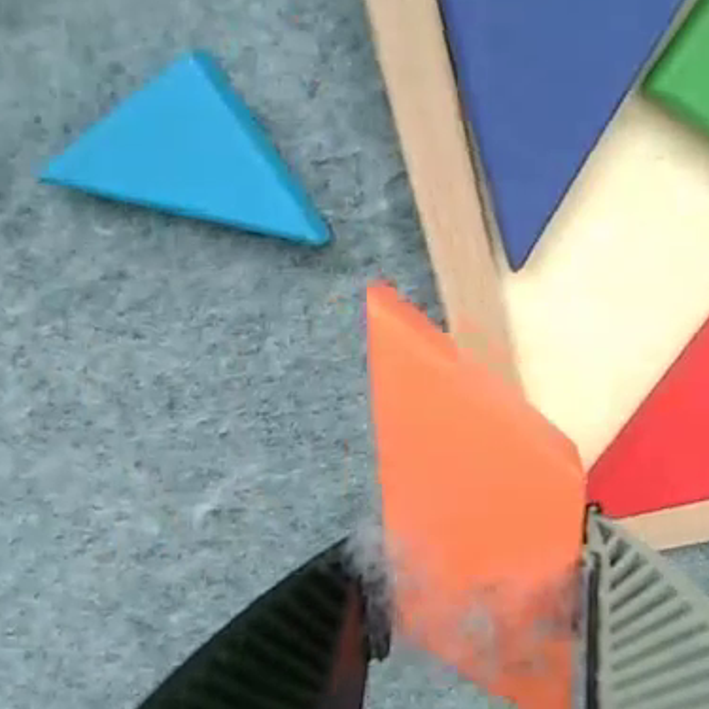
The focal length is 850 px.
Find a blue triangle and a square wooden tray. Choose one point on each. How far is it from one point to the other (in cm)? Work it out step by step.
Blue triangle: at (193, 161), depth ~ 13.5 cm
Square wooden tray: at (430, 180), depth ~ 13.6 cm
Offset across the image ~ 3.7 cm
Depth offset = 13.6 - 13.5 = 0.1 cm
Total distance = sqrt(offset across the image**2 + depth offset**2) = sqrt(3.7**2 + 0.1**2) = 3.7 cm
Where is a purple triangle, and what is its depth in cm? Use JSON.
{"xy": [554, 65], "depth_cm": 12.8}
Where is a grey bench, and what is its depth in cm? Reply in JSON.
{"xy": [44, 443], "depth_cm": 17.0}
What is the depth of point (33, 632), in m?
0.19
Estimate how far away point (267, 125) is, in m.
0.14
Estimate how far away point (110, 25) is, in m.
0.14
